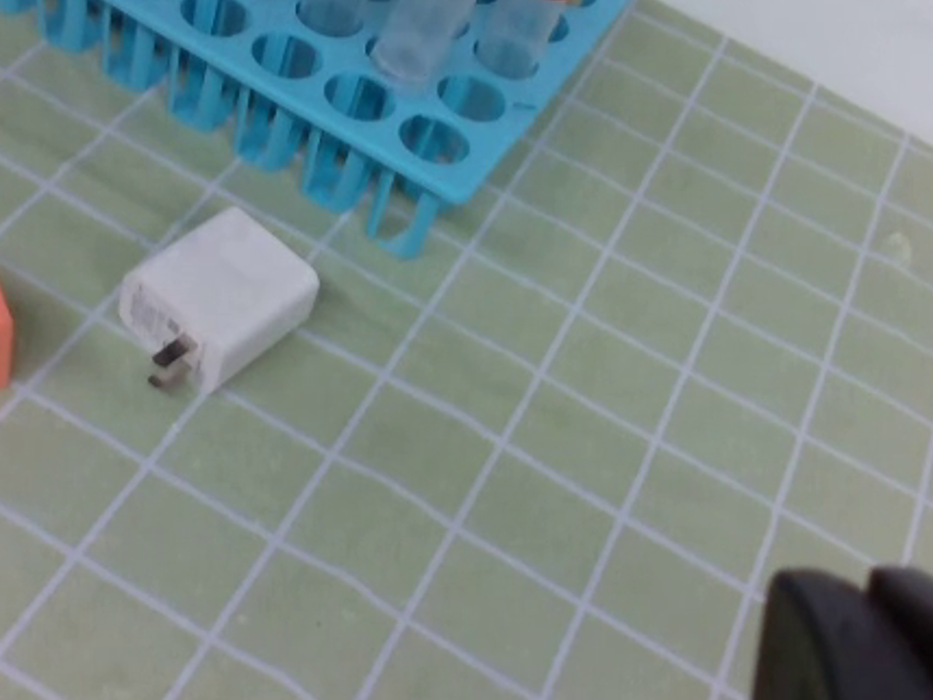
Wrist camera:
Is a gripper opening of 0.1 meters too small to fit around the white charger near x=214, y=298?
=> no
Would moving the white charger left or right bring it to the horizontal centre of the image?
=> right
